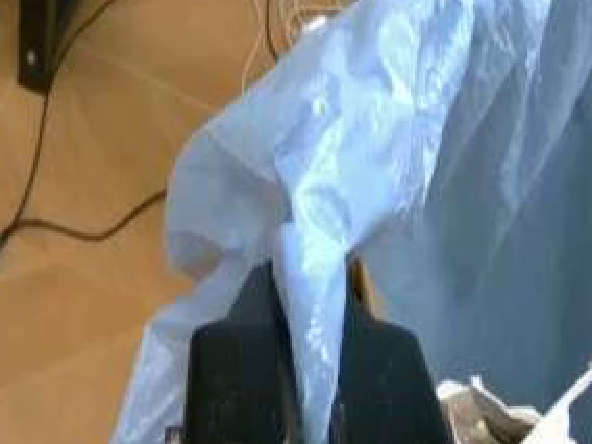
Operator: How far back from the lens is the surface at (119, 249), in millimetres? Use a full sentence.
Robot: In camera coordinates, the surface at (119, 249) has a depth of 1126 mm.
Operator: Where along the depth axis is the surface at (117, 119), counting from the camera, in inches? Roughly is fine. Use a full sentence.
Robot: Relative to the camera, the surface at (117, 119) sits at a depth of 50 in.
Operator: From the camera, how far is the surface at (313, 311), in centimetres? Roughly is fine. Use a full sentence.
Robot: The range from the camera to the surface at (313, 311) is 11 cm.
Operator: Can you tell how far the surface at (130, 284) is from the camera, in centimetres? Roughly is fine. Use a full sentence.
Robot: Relative to the camera, the surface at (130, 284) sits at a depth of 110 cm.
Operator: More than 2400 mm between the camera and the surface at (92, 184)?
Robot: No.
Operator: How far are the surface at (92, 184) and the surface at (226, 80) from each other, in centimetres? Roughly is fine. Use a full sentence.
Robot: distance from the surface at (92, 184) to the surface at (226, 80) is roughly 37 cm
